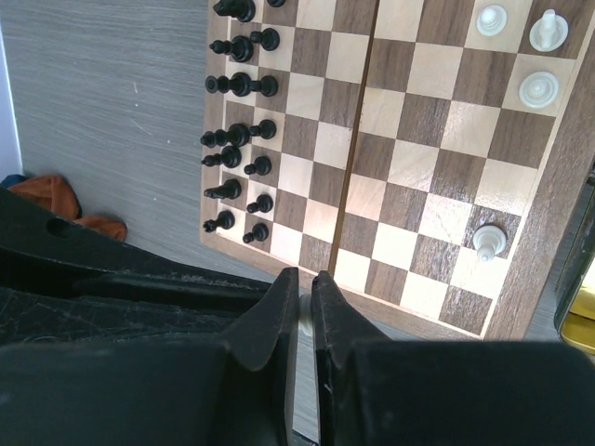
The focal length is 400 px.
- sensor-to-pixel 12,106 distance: 56.0 centimetres
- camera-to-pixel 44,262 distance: 12.5 centimetres
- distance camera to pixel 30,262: 12.4 centimetres
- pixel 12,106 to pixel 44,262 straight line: 56.1 centimetres
